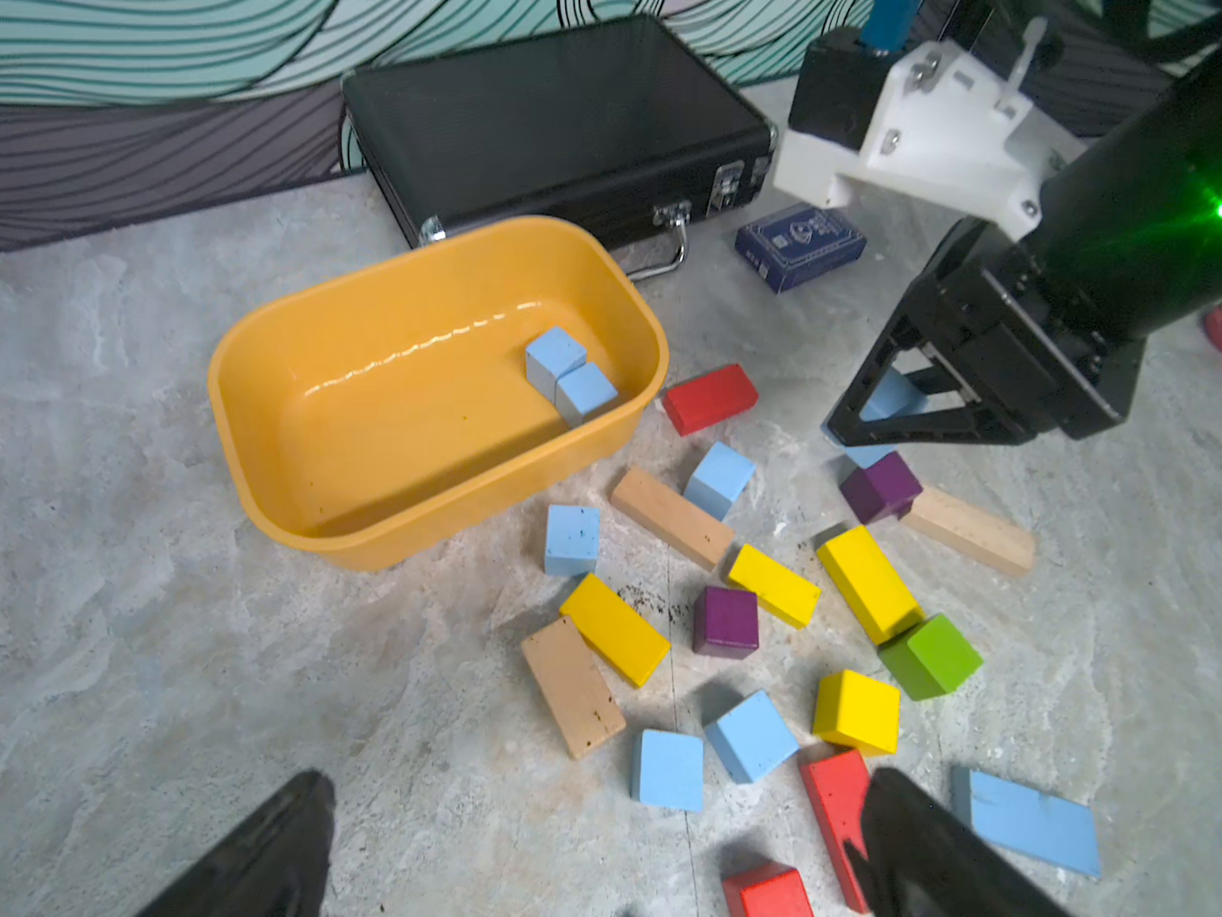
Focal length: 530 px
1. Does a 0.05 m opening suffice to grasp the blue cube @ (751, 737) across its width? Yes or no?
yes
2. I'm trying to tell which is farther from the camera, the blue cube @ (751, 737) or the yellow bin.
the yellow bin
